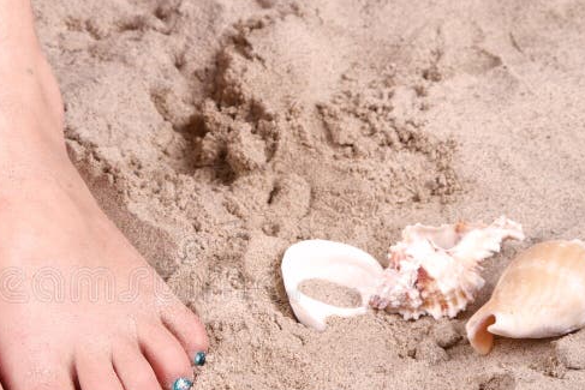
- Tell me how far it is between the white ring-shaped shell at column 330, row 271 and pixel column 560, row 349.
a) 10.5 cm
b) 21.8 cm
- a
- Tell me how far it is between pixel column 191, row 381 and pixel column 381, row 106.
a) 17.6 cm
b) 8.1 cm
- a
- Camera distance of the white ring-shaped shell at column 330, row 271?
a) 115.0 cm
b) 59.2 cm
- b
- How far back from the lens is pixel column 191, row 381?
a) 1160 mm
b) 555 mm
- b
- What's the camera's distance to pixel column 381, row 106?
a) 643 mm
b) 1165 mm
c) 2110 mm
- a
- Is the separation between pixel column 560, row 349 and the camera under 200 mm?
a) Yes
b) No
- b
